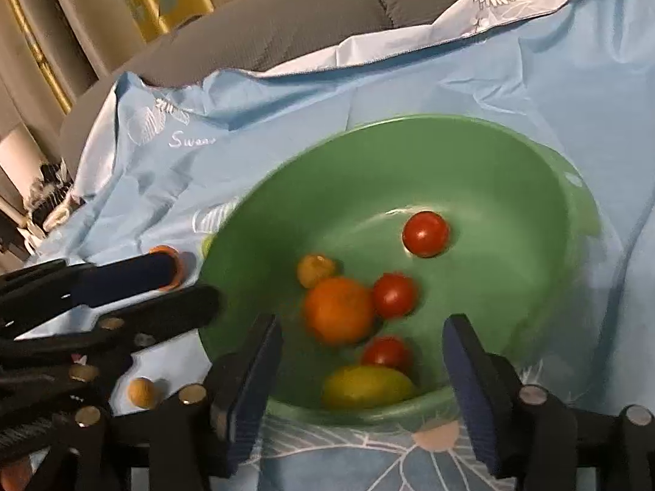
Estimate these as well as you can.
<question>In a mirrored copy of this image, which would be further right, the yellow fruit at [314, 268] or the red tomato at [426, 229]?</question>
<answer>the yellow fruit</answer>
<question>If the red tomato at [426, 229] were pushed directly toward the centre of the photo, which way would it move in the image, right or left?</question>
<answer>left</answer>
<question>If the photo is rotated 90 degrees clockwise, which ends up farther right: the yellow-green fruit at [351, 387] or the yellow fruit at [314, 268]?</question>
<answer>the yellow fruit</answer>
